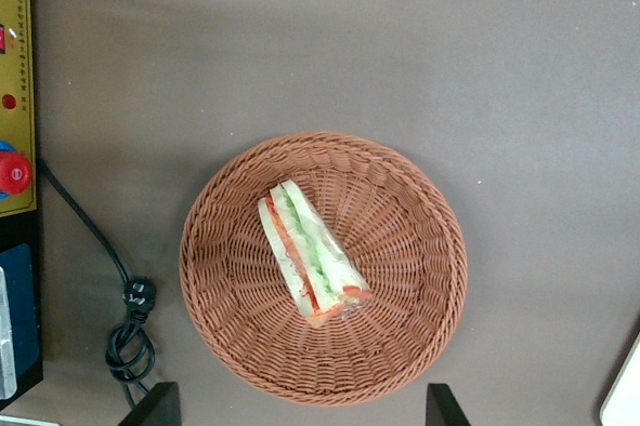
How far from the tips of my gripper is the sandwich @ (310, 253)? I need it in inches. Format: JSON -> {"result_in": 8.6}
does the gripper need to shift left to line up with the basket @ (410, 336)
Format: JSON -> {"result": false}
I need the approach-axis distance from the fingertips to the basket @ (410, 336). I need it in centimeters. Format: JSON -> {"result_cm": 28.8}
